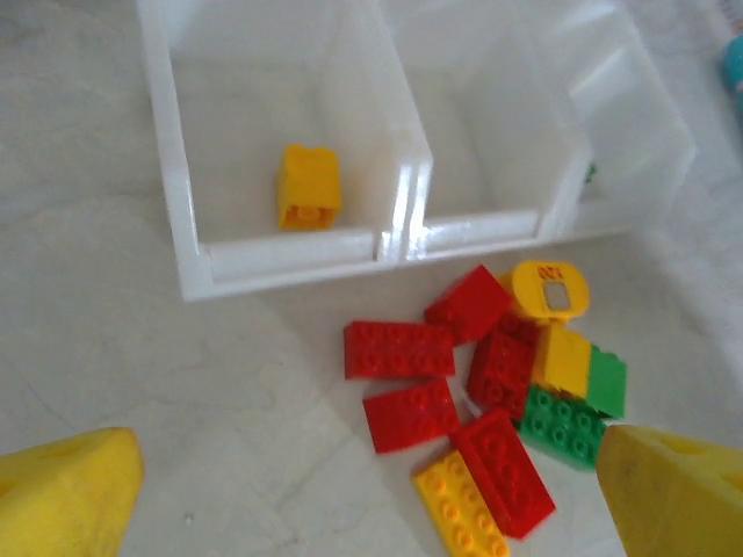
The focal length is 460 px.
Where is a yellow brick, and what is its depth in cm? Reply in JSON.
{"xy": [563, 351], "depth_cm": 28.9}
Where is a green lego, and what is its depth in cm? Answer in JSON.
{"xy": [563, 428], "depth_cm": 28.4}
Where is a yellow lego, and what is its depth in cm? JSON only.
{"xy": [449, 493], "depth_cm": 25.5}
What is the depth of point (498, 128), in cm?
33.6
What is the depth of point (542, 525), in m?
0.279
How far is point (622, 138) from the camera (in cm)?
37.4
